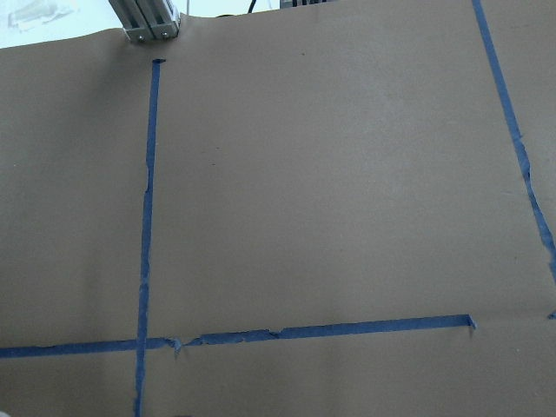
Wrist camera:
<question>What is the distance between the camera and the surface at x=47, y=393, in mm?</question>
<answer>382 mm</answer>
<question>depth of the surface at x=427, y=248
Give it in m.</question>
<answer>0.392 m</answer>
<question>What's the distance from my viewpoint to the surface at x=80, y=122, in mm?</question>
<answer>492 mm</answer>
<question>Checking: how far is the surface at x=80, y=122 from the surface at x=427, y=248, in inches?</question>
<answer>16.8 in</answer>
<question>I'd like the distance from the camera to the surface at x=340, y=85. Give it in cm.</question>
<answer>46.9 cm</answer>
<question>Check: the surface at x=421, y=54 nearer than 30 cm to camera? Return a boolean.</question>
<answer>false</answer>
